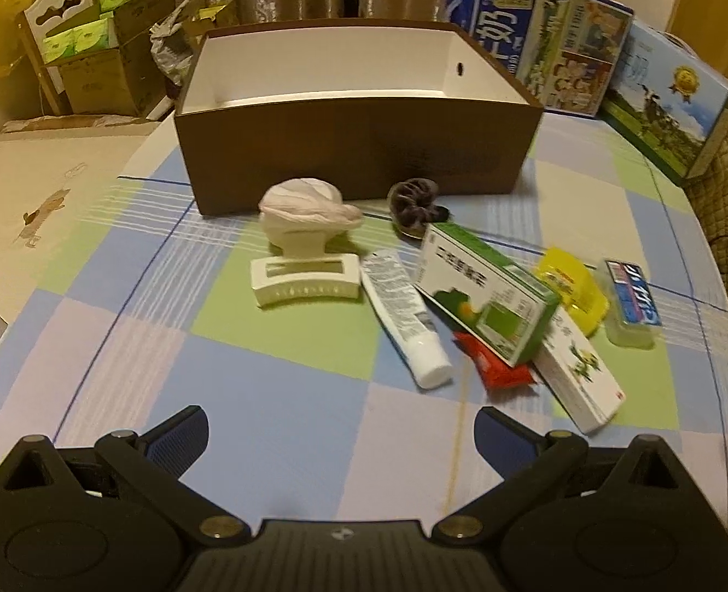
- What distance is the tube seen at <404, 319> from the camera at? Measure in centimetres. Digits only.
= 30.6
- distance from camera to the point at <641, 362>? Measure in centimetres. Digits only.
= 32.0
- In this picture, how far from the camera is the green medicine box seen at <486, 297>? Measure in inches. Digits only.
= 11.1
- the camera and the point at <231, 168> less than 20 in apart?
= yes
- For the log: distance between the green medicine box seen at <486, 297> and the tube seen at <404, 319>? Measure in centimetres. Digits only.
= 6.4
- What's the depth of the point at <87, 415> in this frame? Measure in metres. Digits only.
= 0.250
